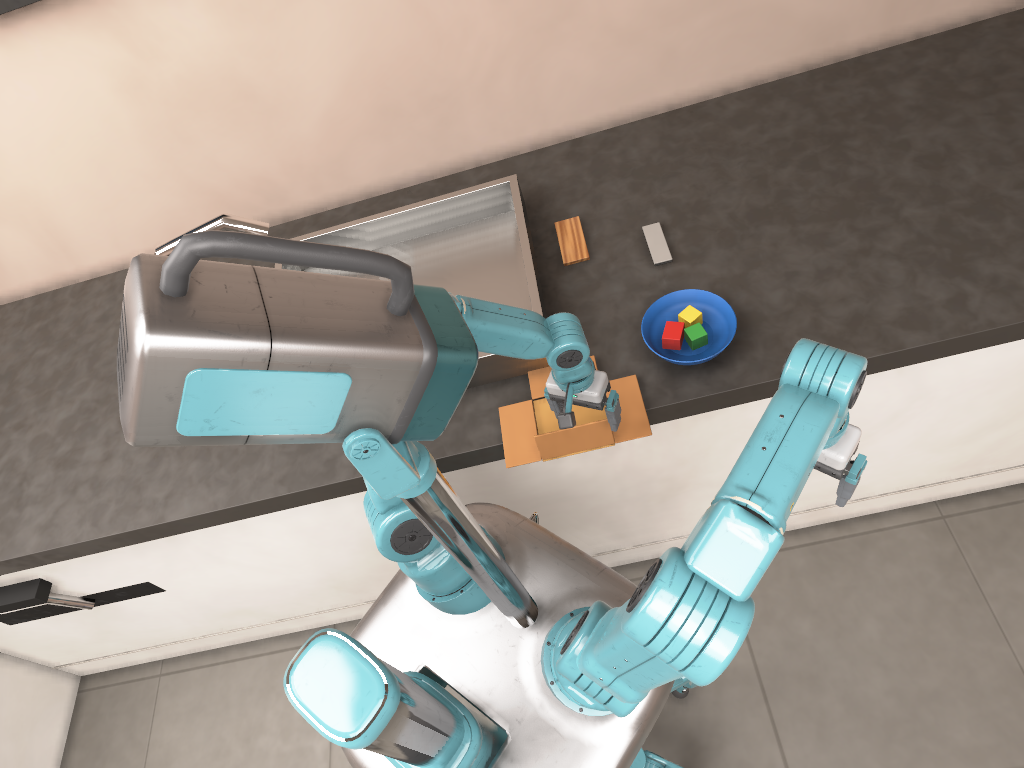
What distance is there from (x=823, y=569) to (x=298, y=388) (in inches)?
71.45

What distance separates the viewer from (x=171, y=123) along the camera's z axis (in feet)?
5.613

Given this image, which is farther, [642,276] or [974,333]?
[642,276]

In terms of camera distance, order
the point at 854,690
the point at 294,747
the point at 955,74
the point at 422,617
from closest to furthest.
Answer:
the point at 422,617 → the point at 955,74 → the point at 854,690 → the point at 294,747

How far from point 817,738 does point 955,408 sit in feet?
2.830

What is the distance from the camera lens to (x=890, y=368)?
4.327 ft

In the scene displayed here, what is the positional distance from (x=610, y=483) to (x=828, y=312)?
0.606m

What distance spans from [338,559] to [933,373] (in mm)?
1438

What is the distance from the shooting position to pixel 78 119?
1.676 metres

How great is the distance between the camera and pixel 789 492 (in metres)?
0.631

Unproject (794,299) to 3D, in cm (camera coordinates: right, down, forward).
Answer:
(55.8, -16.7, 139.3)

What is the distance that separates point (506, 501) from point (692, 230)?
75.0cm

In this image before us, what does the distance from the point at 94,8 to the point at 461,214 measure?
87.8 cm

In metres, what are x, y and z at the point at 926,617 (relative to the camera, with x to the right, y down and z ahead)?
(1.065, 0.600, 1.811)

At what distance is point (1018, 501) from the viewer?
1910 mm

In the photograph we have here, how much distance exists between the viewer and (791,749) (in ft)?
5.662

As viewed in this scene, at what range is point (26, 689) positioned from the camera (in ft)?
6.959

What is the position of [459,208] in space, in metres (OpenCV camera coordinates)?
(-0.128, -0.428, 1.718)

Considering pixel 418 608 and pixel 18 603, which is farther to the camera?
pixel 18 603

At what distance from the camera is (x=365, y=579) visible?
6.383ft

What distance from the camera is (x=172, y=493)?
151.3cm

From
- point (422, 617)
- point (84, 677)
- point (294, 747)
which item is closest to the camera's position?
point (422, 617)

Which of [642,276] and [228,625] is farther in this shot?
[228,625]
